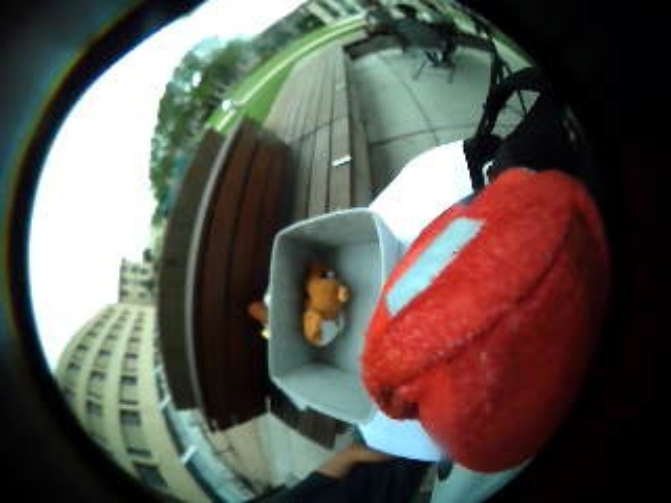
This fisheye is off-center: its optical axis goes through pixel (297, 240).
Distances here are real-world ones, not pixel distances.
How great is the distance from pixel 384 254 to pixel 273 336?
11.67 inches

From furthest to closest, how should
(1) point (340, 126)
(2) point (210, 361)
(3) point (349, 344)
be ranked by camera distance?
(1) point (340, 126), (2) point (210, 361), (3) point (349, 344)

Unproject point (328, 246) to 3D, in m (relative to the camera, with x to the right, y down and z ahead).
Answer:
(0.081, 0.015, 0.436)

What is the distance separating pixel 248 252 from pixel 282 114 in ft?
6.886

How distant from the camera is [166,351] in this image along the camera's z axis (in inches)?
29.64

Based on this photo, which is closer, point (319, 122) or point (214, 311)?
point (214, 311)

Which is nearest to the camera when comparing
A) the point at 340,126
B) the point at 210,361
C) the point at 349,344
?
the point at 349,344

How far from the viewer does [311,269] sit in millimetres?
431

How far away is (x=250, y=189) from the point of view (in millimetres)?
1144

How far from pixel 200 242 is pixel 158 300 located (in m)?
0.519

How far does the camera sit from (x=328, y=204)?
3.199ft

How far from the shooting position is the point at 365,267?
37.1 centimetres

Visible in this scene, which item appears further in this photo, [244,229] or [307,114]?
[307,114]

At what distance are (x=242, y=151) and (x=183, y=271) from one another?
0.995m

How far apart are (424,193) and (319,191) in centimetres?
77.8

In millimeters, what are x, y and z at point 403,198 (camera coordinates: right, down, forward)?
(252, -103, 340)

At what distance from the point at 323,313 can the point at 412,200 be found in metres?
0.340

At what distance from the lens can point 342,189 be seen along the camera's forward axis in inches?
36.21

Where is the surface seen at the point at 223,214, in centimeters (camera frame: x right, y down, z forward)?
(-48.4, -16.9, 98.8)

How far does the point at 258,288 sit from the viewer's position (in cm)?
106.2

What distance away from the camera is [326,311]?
1.197 ft

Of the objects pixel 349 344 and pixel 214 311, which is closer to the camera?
pixel 349 344

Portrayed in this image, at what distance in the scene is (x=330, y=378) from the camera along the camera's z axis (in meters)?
0.299
